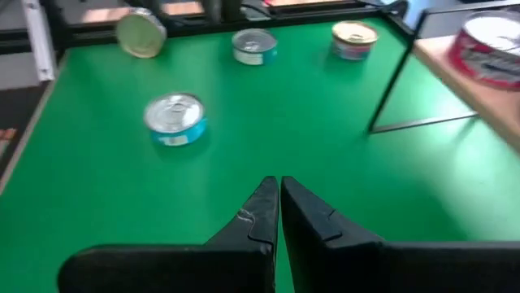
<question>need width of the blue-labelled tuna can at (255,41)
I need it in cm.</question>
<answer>8.0 cm</answer>
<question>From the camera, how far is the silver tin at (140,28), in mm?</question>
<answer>481 mm</answer>
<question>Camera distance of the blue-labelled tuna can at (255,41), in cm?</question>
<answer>50.6 cm</answer>
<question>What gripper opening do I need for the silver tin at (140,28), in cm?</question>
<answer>8.7 cm</answer>
